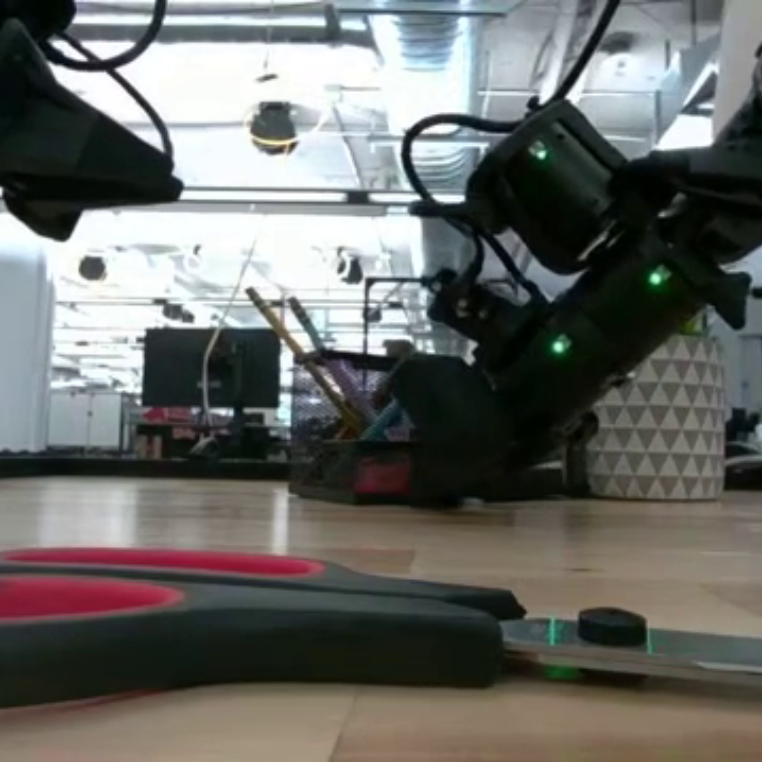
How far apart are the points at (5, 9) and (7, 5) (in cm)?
0.2
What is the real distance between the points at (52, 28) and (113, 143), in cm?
10.0
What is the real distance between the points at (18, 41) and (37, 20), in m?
0.070
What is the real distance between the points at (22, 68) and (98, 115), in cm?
3.3
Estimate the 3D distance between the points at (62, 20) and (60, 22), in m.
0.002
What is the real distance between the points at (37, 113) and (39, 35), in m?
0.080
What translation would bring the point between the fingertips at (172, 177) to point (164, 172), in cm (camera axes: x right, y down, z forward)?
0.2, 0.2, -1.5
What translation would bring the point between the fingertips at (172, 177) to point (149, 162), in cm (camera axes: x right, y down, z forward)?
-0.4, -0.2, -1.7
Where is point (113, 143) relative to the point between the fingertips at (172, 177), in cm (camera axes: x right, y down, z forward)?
-1.7, -0.8, -2.3
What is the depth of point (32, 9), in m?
0.334
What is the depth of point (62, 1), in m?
0.346
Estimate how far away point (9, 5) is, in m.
0.321
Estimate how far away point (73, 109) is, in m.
0.303
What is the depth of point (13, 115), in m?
0.298
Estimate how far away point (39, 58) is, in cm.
29.4
